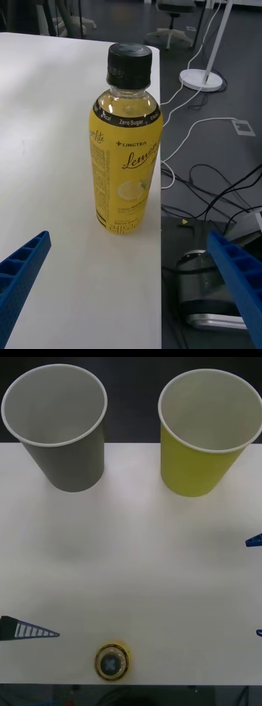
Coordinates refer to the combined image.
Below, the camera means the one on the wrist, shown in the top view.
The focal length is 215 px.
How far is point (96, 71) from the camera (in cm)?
59.8
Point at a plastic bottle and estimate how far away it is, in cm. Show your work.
Position in the image: (125, 157)
Opposite edges: (89, 138), (160, 138)
Size in the image = 160 - 89 = 71 px
Real size ≈ 5.9 cm
Depth = focal length * real size / size in the image = 215 * 5.9 / 71 = 17.9 cm
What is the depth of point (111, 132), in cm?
16.0
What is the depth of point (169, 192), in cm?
125.7
